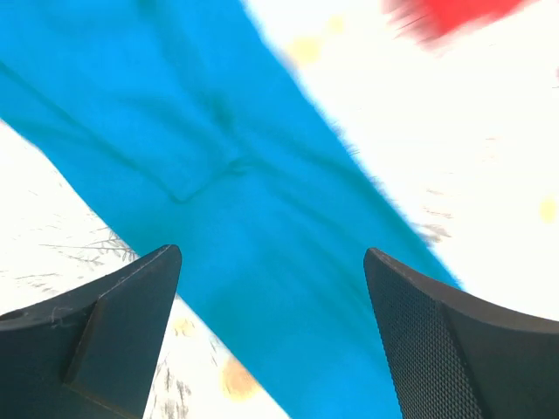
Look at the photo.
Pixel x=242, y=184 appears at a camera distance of 11.5 in.
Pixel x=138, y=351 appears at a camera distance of 4.2 in.
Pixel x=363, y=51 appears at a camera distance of 13.0 in.
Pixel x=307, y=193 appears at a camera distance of 12.1 in.
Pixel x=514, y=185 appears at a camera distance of 14.7 in.
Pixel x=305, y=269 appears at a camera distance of 12.0 in.
